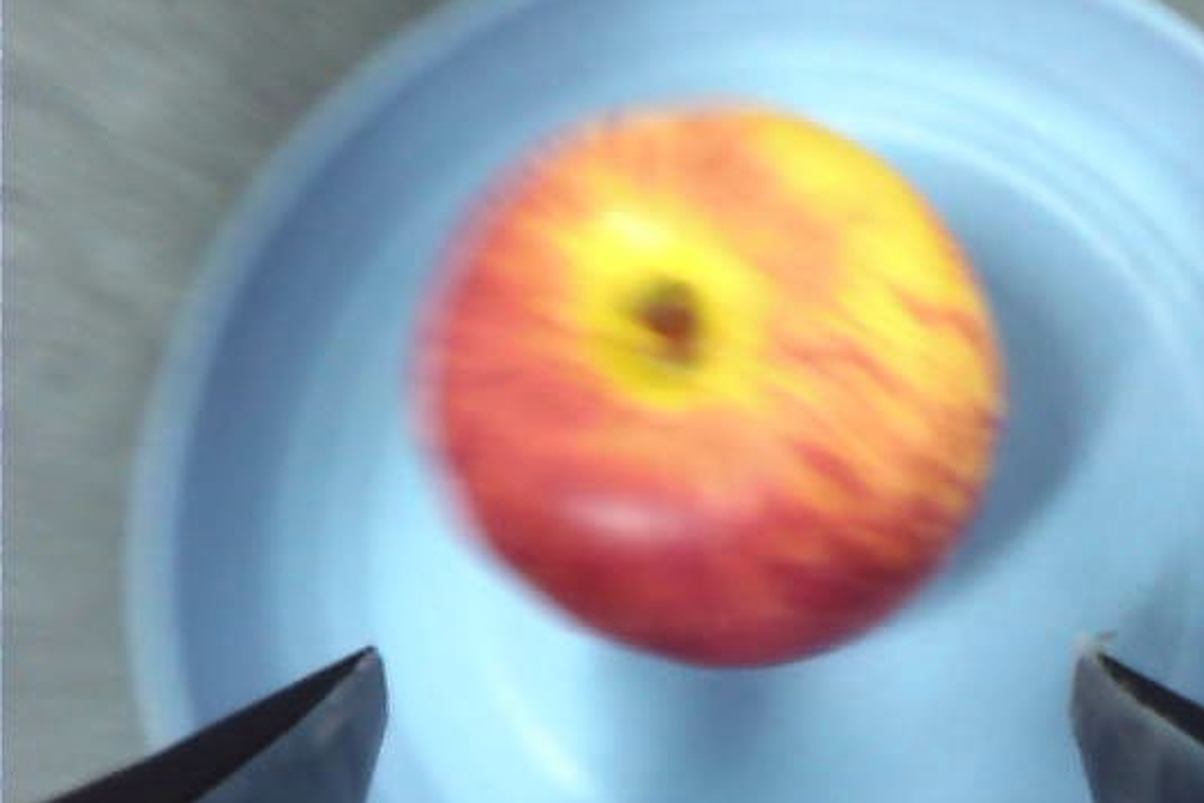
Is it the deep-red apple near x=711, y=382 or the light-blue plate near x=1196, y=280 that's closer to the camera?
the deep-red apple
What would you say the width of the deep-red apple near x=711, y=382 is (centimetres)?
6.8 cm
